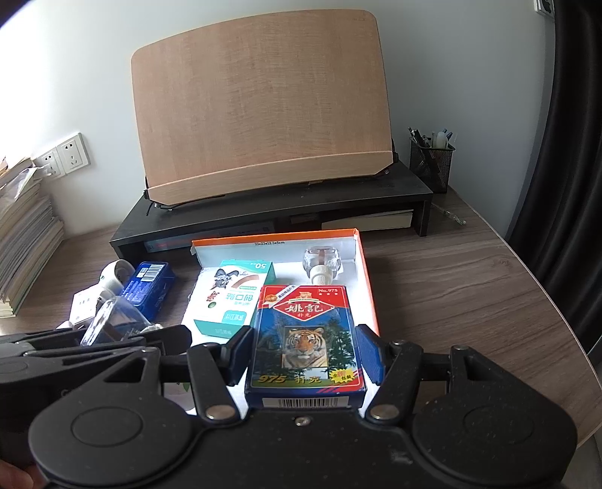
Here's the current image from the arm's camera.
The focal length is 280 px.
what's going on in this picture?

a black gripper is at a box with a tiger picture on it, in a shallow white tray with an orange edge, on a desk with a wooden book stand behind.

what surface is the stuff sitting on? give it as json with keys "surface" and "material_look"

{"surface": "desk", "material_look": "brown wood grain"}

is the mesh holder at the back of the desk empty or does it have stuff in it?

it has pens in it

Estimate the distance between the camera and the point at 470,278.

33.6cm

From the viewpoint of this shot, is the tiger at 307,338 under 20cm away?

yep

